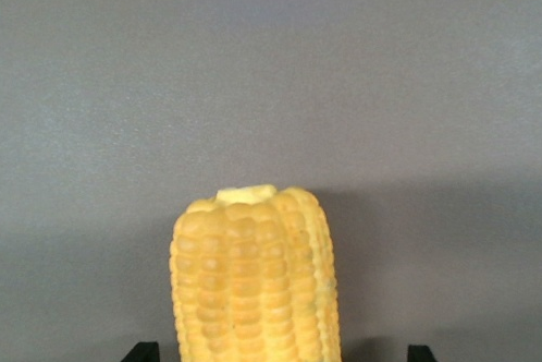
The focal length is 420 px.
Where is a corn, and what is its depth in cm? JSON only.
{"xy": [250, 251], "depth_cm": 11.2}
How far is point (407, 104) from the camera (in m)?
0.15
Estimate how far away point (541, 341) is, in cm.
15.9
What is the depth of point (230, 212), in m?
0.12
